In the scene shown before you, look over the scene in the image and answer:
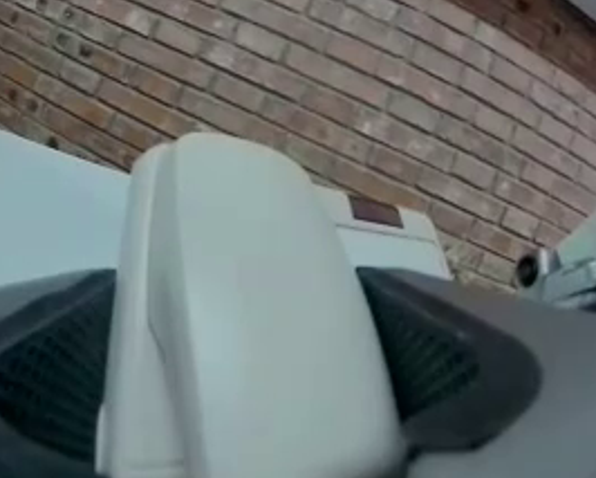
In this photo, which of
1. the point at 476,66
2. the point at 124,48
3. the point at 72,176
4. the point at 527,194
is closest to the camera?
the point at 72,176

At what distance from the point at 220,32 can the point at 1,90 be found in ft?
1.917

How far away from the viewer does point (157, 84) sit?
1.984 ft

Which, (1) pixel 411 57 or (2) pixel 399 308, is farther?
(1) pixel 411 57

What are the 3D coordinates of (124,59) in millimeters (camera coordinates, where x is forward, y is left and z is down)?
(579, 367, -360)

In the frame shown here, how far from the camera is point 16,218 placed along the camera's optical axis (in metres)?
0.225

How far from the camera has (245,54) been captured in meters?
0.597

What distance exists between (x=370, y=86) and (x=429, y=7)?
0.218m

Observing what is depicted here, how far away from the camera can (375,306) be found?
0.312 ft

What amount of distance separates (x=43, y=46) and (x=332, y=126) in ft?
2.281

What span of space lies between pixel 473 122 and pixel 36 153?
2.597 ft

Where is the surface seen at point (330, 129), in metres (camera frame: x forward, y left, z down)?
(0.663, -0.070, -0.216)

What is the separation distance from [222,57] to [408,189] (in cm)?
47.9

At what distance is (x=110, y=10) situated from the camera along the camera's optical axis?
53.5cm

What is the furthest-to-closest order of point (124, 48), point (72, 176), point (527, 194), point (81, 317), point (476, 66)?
point (527, 194) → point (476, 66) → point (124, 48) → point (72, 176) → point (81, 317)

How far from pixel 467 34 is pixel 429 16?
0.096 metres

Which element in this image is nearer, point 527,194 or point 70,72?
point 70,72

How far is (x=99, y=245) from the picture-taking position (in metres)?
0.269

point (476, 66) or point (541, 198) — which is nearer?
point (476, 66)

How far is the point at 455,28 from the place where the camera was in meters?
0.605

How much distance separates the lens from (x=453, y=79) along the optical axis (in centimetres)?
64.5

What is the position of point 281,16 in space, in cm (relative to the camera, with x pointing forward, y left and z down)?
(57.3, 2.1, -43.4)

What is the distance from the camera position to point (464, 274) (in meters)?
0.805
